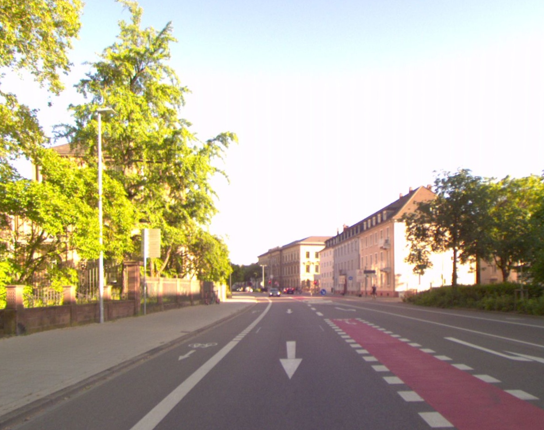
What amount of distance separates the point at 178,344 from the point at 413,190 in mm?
62634

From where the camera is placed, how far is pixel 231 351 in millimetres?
10697

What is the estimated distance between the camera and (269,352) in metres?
10.3

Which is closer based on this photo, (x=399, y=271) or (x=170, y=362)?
(x=170, y=362)

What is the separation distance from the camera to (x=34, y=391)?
6519 mm

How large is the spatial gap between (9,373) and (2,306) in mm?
8757

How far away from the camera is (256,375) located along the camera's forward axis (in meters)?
7.58

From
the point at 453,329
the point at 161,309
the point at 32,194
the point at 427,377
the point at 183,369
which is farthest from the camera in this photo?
the point at 161,309

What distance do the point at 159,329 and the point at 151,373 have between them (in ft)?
25.8

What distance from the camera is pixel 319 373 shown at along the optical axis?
750 centimetres

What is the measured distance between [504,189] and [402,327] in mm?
36390

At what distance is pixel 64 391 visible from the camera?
659 cm

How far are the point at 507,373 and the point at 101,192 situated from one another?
1608 centimetres

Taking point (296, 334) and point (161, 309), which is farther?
point (161, 309)

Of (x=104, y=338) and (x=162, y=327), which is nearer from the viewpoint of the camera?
(x=104, y=338)

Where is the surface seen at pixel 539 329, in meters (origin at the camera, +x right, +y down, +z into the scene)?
(9.86, 4.14, 14.40)

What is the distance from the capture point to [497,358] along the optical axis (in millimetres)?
8495

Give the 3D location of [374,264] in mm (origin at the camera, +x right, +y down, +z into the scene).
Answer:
(17316, 8395, 69465)

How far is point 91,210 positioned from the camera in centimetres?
1868

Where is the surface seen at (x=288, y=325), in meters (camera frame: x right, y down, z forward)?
(0.75, 4.71, 17.54)

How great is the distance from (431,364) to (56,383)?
23.0ft

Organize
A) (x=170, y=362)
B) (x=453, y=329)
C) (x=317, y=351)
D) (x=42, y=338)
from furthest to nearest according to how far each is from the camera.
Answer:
1. (x=453, y=329)
2. (x=42, y=338)
3. (x=317, y=351)
4. (x=170, y=362)

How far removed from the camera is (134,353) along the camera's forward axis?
33.5 ft
